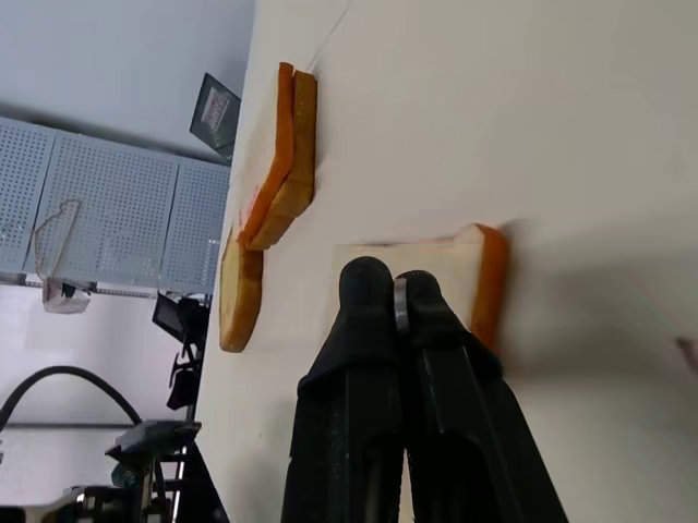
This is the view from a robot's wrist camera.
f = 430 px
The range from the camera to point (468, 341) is 0.072 metres.
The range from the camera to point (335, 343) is 0.071 metres.
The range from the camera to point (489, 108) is 0.143 metres.
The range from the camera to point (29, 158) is 1.342 metres.
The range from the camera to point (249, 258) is 0.395 metres.
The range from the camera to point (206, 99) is 1.043 metres.
